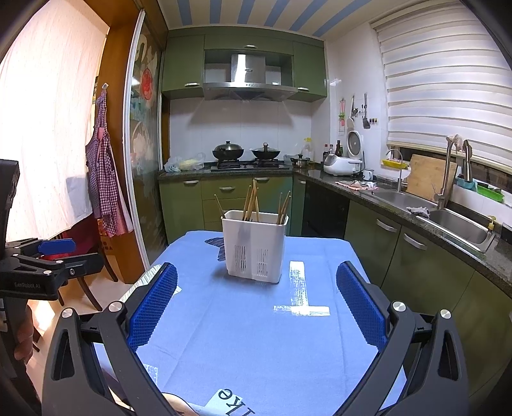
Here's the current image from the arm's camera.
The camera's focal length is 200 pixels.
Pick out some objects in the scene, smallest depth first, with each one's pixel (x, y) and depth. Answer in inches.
stainless steel sink: [401, 200], 34.6 in
checkered apron: [114, 223], 43.7 in
white rice cooker: [334, 165], 59.4 in
stainless steel range hood: [248, 82], 67.7 in
small cooking pot: [228, 151], 72.2 in
small cooking pot: [265, 153], 74.9 in
black gas stove: [257, 164], 77.6 in
small cooking pot: [300, 162], 79.3 in

